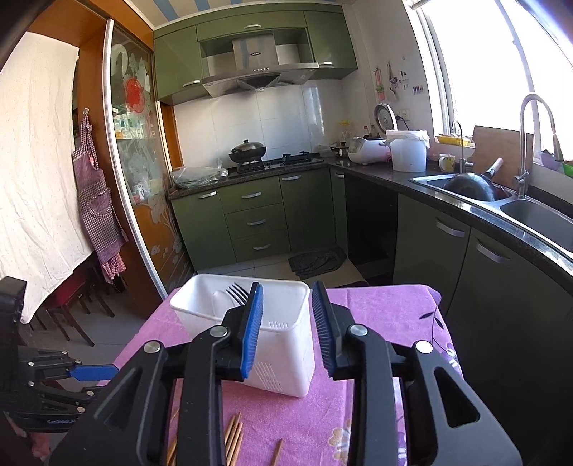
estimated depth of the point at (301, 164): 1.65 m
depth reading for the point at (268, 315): 0.24 m
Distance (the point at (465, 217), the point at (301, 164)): 1.33 m
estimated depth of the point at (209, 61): 1.57 m
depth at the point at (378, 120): 1.32 m
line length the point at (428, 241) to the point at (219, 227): 1.48 m
